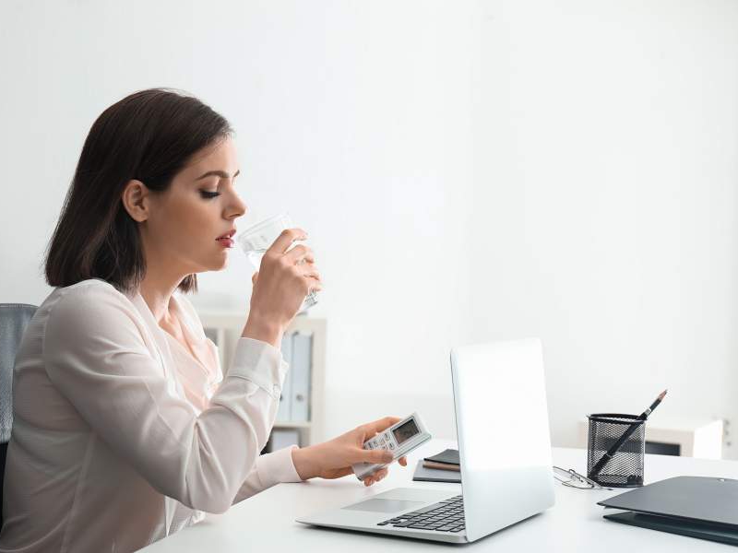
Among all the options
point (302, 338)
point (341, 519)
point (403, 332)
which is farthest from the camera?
point (403, 332)

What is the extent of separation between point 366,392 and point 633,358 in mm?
1111

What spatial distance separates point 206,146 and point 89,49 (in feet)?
5.87

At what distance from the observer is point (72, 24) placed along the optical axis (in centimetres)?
292

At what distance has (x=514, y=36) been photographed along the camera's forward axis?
3.90m

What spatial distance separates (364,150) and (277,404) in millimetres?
2528

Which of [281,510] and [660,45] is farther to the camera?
[660,45]

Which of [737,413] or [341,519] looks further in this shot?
[737,413]

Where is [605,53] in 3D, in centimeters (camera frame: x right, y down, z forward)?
(99, -93, 381)

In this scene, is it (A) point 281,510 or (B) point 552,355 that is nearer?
(A) point 281,510

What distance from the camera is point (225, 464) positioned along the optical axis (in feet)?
3.93

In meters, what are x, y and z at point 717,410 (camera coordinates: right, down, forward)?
(1.40, 0.54, 3.68)

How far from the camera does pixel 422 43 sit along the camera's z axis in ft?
12.6

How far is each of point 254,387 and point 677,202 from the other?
2.89 metres

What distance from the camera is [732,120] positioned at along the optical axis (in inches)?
144

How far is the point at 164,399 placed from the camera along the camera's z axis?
1182mm

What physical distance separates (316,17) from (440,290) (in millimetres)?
1228

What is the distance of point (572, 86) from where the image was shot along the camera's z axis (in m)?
3.84

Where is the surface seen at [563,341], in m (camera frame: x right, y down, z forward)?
(0.82, 0.27, 3.84)

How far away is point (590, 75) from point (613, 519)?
2.93m

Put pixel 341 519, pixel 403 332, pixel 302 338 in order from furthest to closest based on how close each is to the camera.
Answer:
1. pixel 403 332
2. pixel 302 338
3. pixel 341 519

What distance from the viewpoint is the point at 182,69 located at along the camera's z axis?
323 cm

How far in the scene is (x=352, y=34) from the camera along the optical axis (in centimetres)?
370
